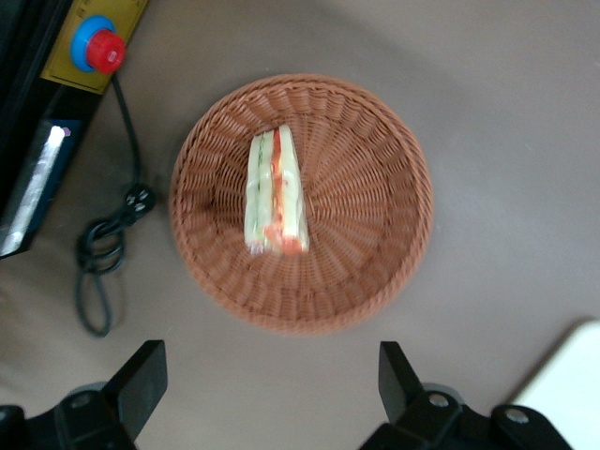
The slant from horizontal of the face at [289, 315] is 53 degrees.
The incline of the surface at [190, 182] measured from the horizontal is 59 degrees.
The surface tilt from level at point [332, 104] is 61 degrees.
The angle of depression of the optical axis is 79 degrees.
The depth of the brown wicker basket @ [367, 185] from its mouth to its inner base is 3.8 centimetres.
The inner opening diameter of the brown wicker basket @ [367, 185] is 27.5 centimetres.
